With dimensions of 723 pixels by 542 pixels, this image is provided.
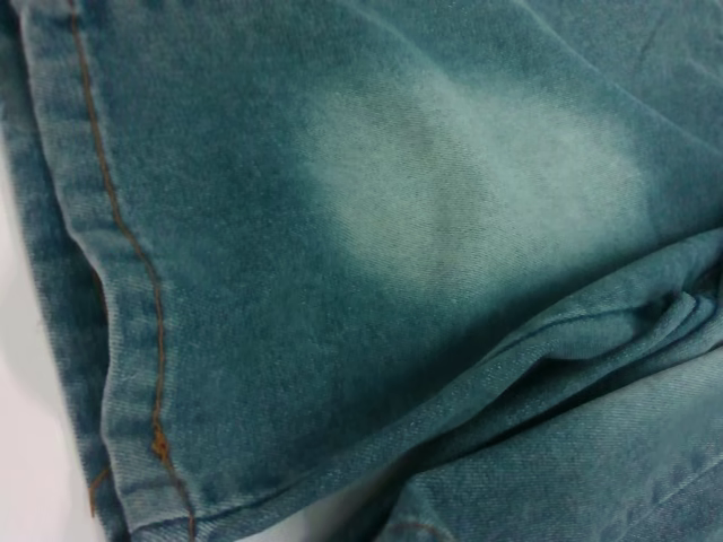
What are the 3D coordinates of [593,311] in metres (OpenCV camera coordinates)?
(0.086, 0.013, 0.248)

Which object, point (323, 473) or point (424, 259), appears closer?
point (323, 473)

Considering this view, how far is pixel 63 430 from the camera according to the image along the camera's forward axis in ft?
0.593

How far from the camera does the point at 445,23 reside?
0.293 m

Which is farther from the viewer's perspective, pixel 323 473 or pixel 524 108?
pixel 524 108

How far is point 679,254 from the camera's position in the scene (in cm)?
28.6

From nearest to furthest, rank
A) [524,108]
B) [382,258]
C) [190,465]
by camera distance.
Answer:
[190,465], [382,258], [524,108]

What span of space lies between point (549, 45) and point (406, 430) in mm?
200

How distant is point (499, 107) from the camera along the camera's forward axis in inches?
11.67

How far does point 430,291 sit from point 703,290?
0.127 m

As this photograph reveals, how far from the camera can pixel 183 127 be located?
0.737 feet

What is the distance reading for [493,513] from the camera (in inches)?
8.42

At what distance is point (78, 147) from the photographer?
8.11 inches

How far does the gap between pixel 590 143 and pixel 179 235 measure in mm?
198

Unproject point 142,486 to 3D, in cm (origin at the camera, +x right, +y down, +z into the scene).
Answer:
(-5.5, 5.5, 18.2)

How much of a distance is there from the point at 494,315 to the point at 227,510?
122 mm

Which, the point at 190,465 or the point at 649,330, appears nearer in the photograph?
the point at 190,465

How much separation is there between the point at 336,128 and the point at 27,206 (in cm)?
10.9

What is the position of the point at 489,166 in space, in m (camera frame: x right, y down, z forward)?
(0.055, -0.044, 0.280)

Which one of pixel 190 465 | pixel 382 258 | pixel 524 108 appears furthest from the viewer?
pixel 524 108

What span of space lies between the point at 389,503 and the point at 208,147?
128 millimetres

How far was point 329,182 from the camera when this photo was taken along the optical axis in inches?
9.59

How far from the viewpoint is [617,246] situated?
0.303 meters
